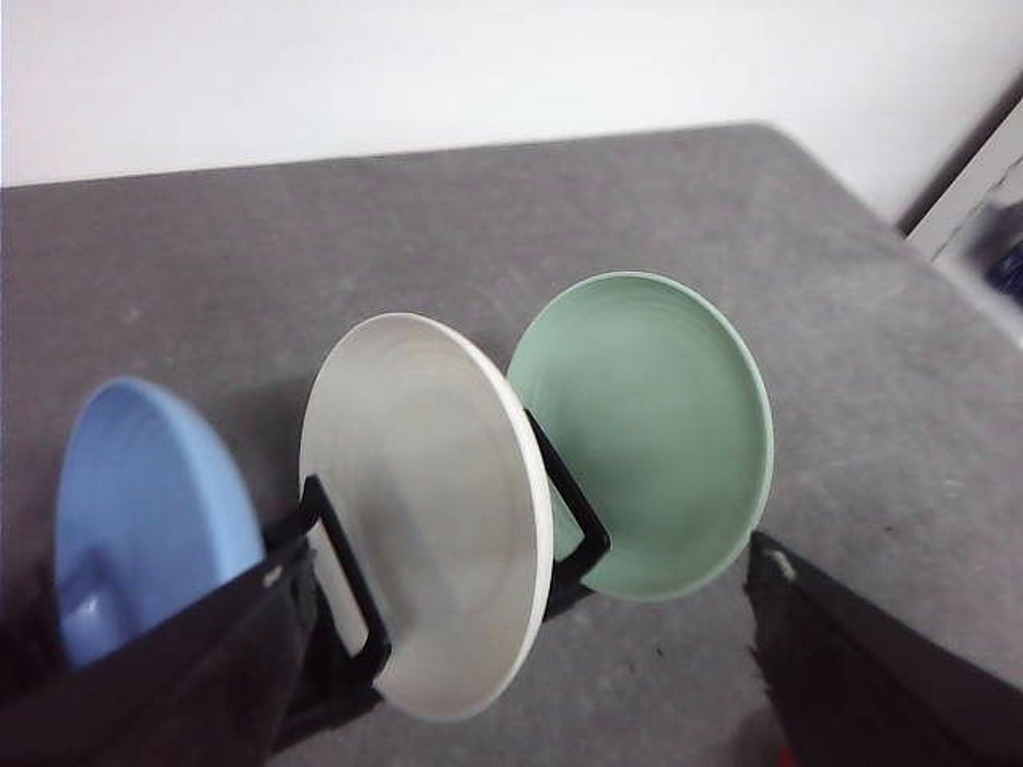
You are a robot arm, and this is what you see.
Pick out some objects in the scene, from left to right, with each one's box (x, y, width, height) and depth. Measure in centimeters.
1. blue plate: [56, 377, 208, 289], 35.6 cm
2. white plate: [299, 313, 254, 408], 40.5 cm
3. green plate: [508, 272, 266, 327], 46.1 cm

